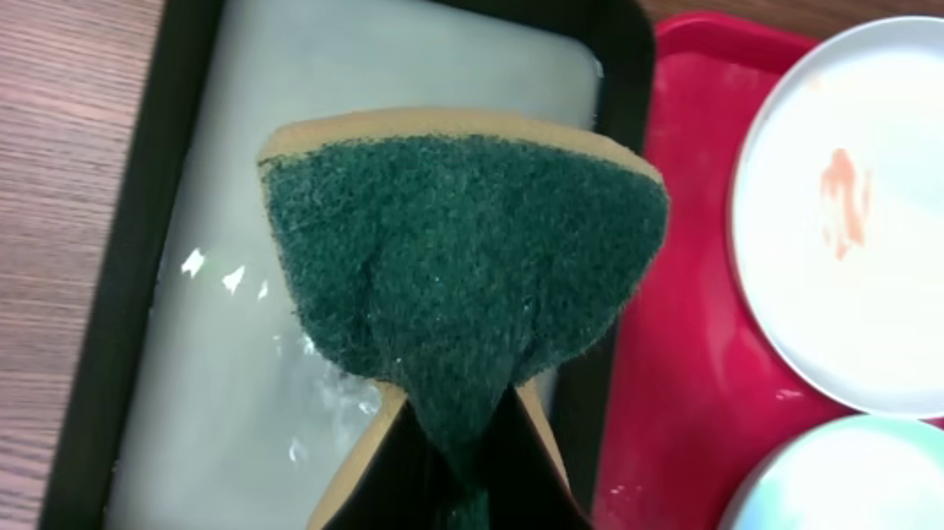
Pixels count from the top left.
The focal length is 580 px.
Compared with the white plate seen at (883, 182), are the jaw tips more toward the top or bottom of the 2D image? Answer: The jaw tips are nearer the bottom of the 2D image than the white plate seen at (883, 182).
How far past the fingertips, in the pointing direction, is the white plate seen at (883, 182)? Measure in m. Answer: Something like 0.198 m.
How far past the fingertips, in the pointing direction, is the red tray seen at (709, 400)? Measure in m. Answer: Something like 0.134 m.
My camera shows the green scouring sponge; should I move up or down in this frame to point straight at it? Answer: Up.
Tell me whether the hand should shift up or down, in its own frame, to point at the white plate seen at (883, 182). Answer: Move the gripper down.
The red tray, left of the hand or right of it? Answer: That's right.
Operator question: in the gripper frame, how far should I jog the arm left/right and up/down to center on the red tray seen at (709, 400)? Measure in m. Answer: Shift 0.116 m to the right and 0.126 m down.
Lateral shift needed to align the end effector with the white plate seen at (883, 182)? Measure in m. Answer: It's 0.214 m to the right.
